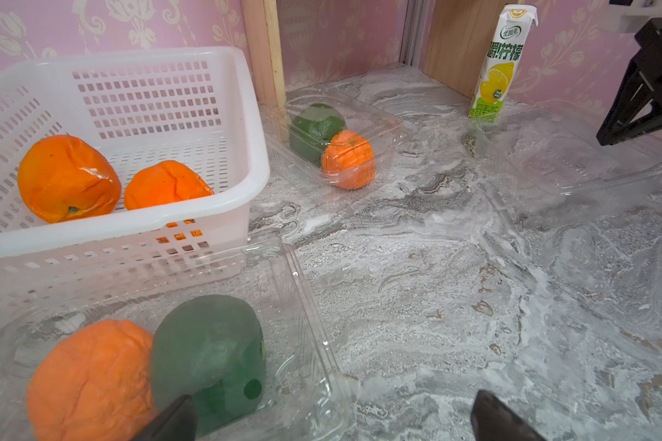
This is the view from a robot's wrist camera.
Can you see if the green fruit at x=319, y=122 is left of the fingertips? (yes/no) Yes.
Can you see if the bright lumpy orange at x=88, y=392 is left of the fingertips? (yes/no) Yes.
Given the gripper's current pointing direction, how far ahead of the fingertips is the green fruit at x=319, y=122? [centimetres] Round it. ~30 cm.
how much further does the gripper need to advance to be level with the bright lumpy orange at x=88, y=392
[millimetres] ~31 mm.
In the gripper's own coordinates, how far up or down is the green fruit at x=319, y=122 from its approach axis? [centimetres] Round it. Up by 6 cm.
